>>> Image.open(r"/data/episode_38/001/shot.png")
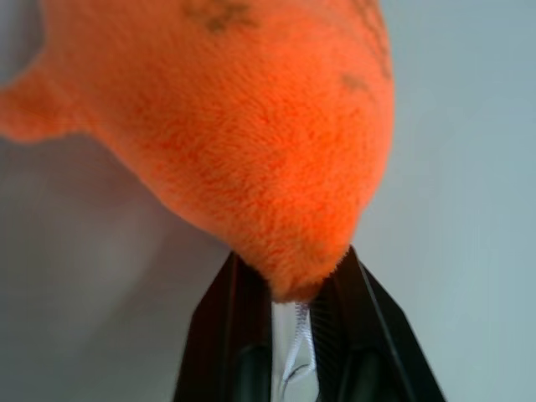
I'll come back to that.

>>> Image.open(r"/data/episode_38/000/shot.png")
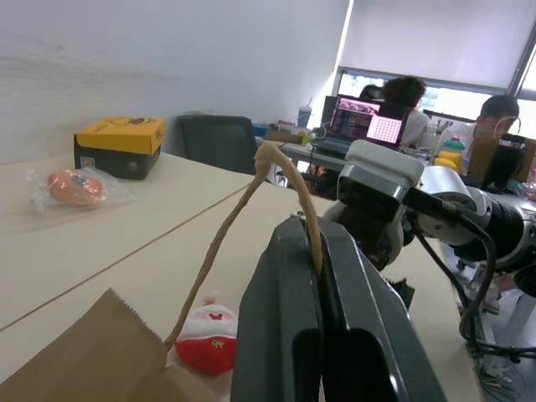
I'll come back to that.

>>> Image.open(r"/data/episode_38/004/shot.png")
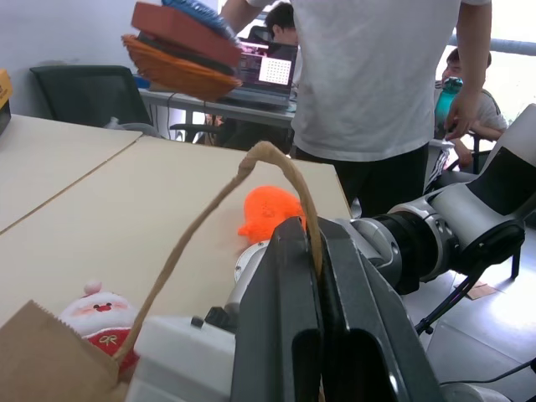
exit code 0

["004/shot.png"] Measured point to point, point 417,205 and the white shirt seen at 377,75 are 596 millimeters apart.
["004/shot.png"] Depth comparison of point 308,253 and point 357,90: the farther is point 357,90.
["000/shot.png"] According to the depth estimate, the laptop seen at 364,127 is 1388 millimeters from the camera.
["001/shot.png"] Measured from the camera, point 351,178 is 66 millimeters away.
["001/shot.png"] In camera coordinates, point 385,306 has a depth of 63 millimeters.
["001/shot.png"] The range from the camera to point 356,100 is 66 millimeters.
